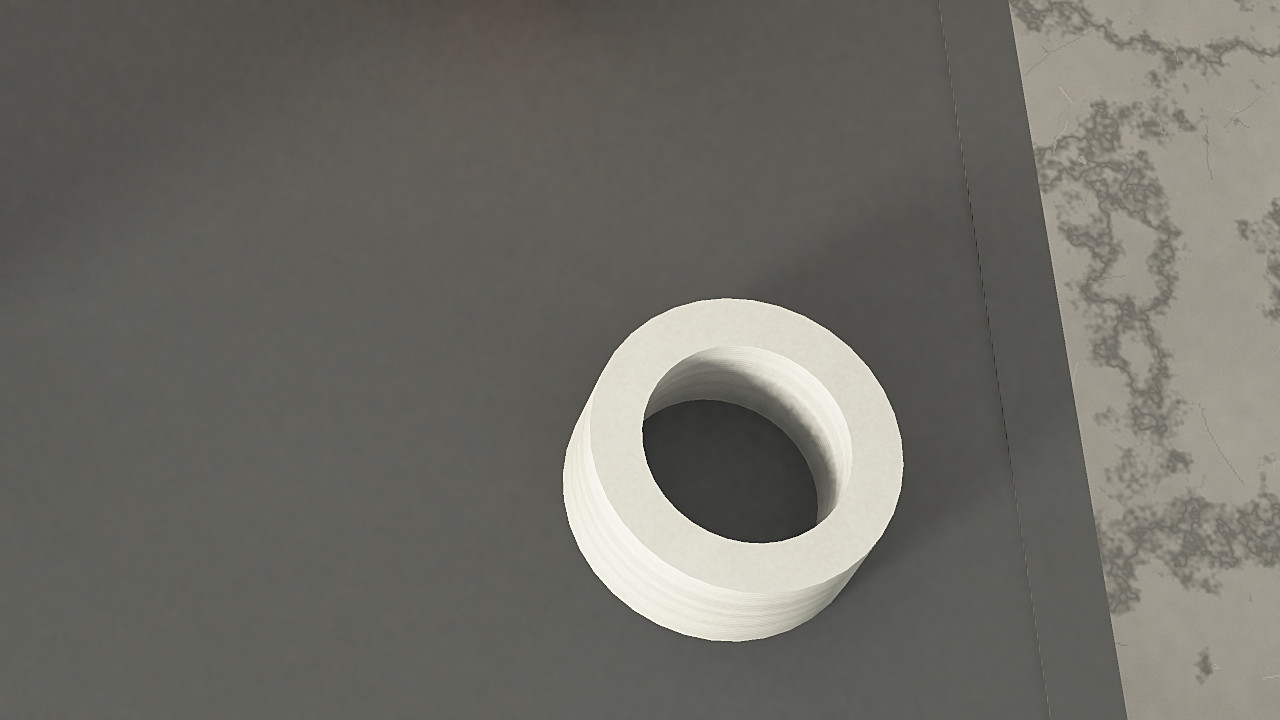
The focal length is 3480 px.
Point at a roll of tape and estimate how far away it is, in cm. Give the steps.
Pixel: (774, 385)
Opposite edges: (646, 617), (817, 324)
Apparent size = √((817 - 646)² + (617 - 324)²) = 339 px
Physical size ≈ 5.1 cm
Distance from the camera = focal length · physical size / apparent size = 3480 · 5.1 / 339 = 52.4 cm
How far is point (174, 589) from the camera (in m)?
0.502
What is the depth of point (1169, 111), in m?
1.090
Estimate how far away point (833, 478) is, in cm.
52.4
